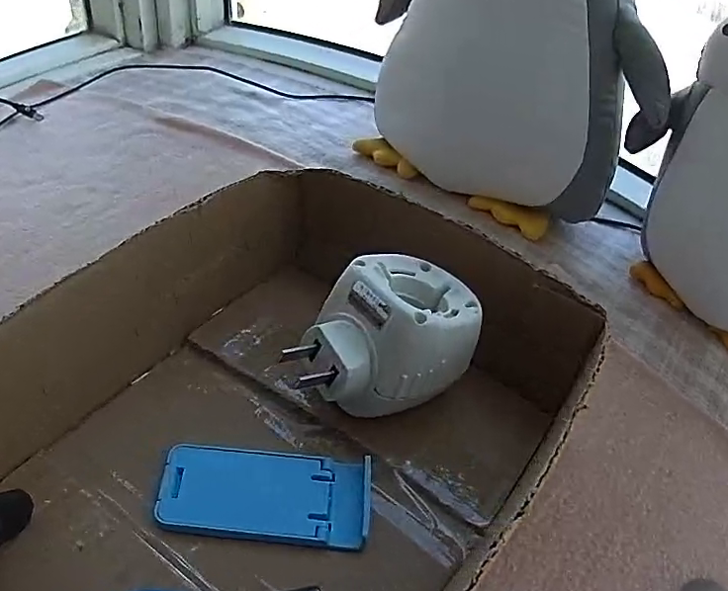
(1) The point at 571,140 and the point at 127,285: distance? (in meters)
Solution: about 0.29 m
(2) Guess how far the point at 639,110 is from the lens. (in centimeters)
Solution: about 37 cm
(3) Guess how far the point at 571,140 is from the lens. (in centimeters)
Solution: about 38 cm
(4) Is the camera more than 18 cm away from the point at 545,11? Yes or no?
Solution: yes
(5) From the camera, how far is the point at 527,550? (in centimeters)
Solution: about 22 cm
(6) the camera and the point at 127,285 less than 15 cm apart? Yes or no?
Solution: no
